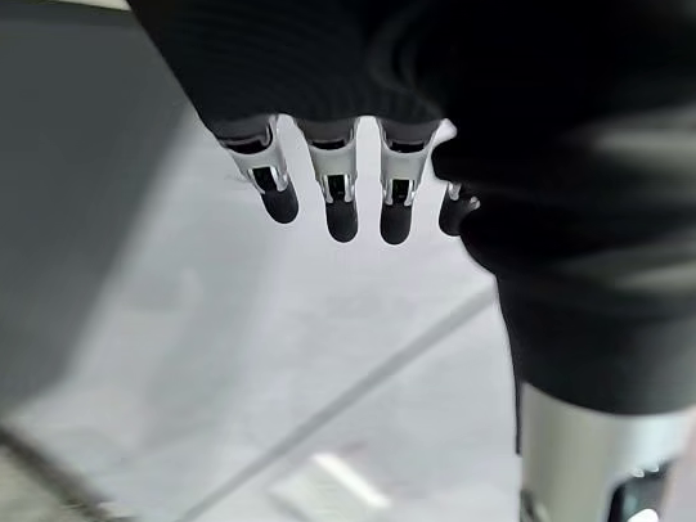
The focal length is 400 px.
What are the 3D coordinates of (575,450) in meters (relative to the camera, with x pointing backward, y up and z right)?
(-0.069, -0.035, 0.042)

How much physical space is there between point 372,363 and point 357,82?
0.289 m

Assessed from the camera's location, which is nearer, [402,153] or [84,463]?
[402,153]

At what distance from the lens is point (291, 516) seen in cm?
45.0

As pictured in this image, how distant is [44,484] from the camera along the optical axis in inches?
21.35

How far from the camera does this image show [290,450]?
16.24 inches

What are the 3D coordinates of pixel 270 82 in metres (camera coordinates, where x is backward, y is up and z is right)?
(-0.079, 0.033, -0.014)

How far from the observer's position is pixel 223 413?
42.8 cm

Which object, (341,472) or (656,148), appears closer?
(656,148)

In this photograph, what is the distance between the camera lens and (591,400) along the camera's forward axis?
2.43 inches

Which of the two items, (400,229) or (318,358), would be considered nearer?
(400,229)

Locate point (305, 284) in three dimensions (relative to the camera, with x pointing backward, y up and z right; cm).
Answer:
(-33.4, -2.0, -3.5)

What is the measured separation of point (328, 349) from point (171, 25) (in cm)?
30.2

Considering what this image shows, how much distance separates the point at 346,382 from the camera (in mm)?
355

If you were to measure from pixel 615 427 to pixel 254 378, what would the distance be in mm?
369

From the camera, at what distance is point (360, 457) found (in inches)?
14.96

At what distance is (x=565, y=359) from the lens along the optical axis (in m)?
0.061

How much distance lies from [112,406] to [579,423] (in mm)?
549

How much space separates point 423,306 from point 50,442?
22.32 inches

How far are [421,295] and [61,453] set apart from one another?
1.874 feet

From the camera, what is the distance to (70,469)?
571mm

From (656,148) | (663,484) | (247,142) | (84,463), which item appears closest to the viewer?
(656,148)

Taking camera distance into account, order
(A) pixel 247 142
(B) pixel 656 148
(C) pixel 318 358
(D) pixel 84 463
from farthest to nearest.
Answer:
(D) pixel 84 463 > (C) pixel 318 358 > (A) pixel 247 142 > (B) pixel 656 148
